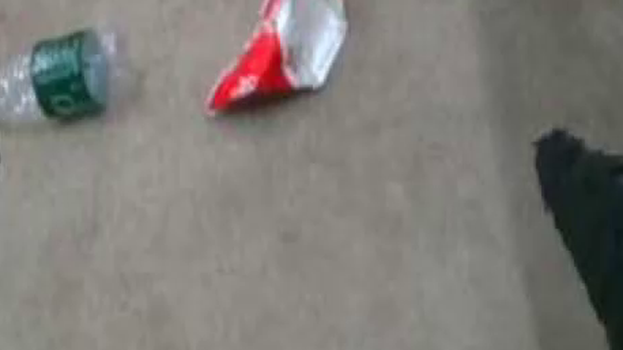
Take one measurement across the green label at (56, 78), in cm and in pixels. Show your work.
Actual size ≈ 5.2 cm
Opposite edges: (33, 83), (85, 73)
Apparent size = √((85 − 33)² + (83 − 73)²) = 53 px
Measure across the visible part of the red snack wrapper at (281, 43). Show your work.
Actual size ≈ 7.2 cm
Opposite edges: (255, 29), (328, 70)
Apparent size = √((328 − 255)² + (70 − 29)²) = 84 px
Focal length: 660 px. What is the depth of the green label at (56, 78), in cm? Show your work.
Distance from the camera = focal length × actual size / apparent size = 660 × 5.2 / 53 = 64.8 cm
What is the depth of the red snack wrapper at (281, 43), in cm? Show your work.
Distance from the camera = focal length × actual size / apparent size = 660 × 7.2 / 84 = 56.6 cm
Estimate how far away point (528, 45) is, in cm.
57.9
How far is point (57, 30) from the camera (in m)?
0.754
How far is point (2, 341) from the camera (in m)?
0.539
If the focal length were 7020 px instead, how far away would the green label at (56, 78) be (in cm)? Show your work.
Distance from the camera = focal length × actual size / apparent size = 7020 × 5.2 / 53 = 688.8 cm
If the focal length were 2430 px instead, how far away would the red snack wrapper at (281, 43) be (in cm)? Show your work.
Distance from the camera = focal length × actual size / apparent size = 2430 × 7.2 / 84 = 208.3 cm
